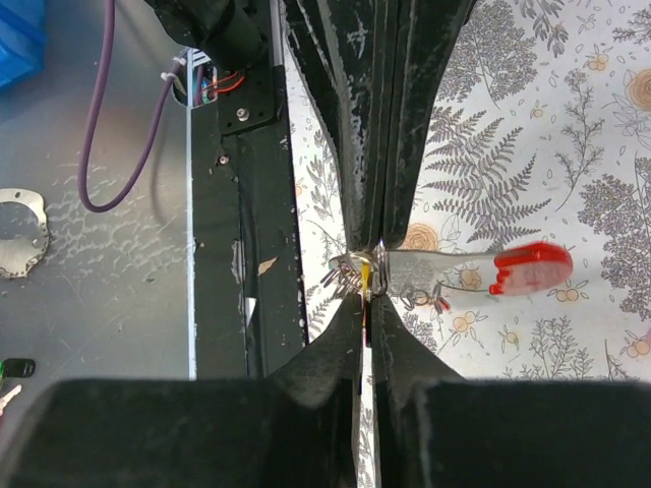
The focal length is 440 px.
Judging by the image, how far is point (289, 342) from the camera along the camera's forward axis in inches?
16.48

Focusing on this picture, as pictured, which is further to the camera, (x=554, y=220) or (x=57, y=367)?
(x=57, y=367)

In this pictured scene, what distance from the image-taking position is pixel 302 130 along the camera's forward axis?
1.546 ft

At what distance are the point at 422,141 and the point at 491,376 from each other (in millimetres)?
294

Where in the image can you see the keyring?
(354,272)

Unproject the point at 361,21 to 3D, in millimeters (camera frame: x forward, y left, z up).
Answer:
(92, -8, 47)

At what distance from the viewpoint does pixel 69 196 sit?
588 mm

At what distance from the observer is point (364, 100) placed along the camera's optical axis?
0.323ft

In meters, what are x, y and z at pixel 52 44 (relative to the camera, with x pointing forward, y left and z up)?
(0.685, 0.397, 0.292)

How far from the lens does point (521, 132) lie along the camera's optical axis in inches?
14.84

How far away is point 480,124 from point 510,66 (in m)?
0.06

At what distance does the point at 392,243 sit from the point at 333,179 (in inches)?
13.14

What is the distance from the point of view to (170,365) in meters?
0.47

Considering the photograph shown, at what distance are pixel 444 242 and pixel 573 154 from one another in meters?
0.13

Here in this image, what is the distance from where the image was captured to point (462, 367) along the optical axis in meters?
0.35

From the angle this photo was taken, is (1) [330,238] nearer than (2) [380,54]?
No

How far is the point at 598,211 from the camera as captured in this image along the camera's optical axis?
0.34 metres

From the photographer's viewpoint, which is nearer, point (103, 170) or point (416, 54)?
point (416, 54)
